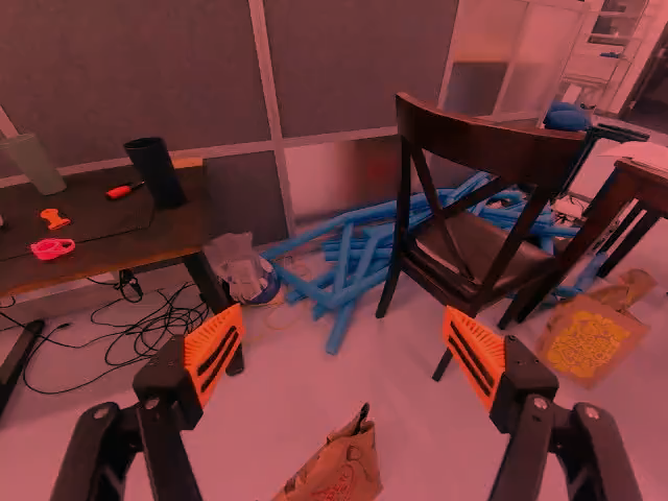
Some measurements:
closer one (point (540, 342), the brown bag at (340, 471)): The brown bag at (340, 471).
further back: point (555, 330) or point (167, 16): Point (555, 330).
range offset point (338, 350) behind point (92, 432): 99.1 cm.
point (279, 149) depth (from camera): 113.4 cm.
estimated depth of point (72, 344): 108.9 cm.
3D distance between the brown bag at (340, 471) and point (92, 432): 68.7 cm.
